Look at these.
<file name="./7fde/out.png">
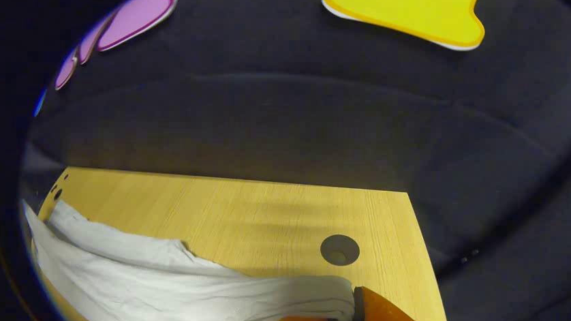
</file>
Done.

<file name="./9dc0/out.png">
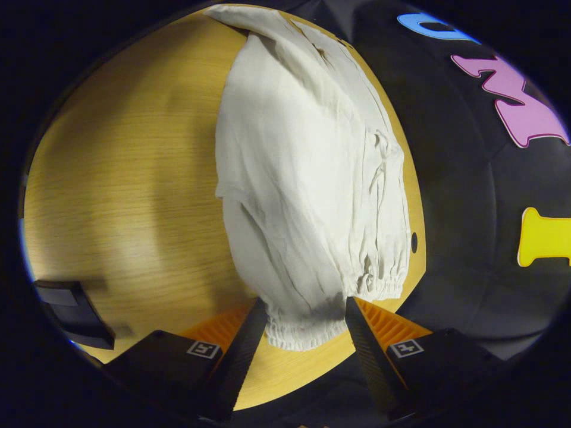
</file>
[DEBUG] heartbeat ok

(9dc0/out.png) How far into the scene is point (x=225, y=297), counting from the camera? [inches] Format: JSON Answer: {"result_in": 5}
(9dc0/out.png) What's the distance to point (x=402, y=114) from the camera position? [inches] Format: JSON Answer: {"result_in": 19}
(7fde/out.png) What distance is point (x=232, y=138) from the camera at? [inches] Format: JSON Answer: {"result_in": 11}
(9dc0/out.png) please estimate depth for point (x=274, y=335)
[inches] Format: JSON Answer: {"result_in": 5}
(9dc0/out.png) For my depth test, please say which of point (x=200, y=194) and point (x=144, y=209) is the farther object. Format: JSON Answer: {"result": "point (x=200, y=194)"}
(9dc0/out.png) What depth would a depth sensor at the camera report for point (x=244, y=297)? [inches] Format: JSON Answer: {"result_in": 6}
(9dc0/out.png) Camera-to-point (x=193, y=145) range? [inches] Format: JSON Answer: {"result_in": 5}
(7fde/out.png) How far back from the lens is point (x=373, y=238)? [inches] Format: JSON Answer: {"result_in": 9}
